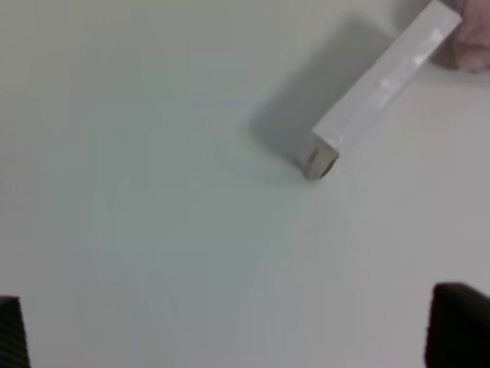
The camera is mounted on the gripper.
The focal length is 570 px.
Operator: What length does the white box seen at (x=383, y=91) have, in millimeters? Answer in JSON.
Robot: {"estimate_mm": 173}
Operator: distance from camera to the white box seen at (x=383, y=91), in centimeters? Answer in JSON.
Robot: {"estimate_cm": 44}
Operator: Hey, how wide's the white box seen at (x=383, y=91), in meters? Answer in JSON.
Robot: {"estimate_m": 0.03}
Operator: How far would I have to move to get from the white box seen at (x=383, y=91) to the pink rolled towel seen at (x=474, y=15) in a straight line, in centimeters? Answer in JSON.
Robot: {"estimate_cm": 11}
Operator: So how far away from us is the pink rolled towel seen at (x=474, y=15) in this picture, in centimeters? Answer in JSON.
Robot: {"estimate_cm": 47}
